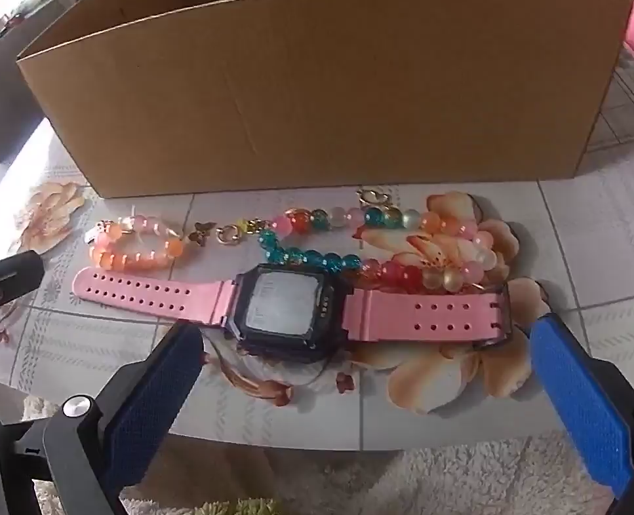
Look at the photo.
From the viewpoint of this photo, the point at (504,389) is 14 cm away.
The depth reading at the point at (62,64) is 15 cm.
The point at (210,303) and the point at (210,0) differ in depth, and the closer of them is the point at (210,303).
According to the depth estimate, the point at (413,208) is 20 cm from the camera.
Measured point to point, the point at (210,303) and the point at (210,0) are 30 cm apart.
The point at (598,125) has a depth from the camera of 20 cm.
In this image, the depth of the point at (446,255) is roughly 18 cm.
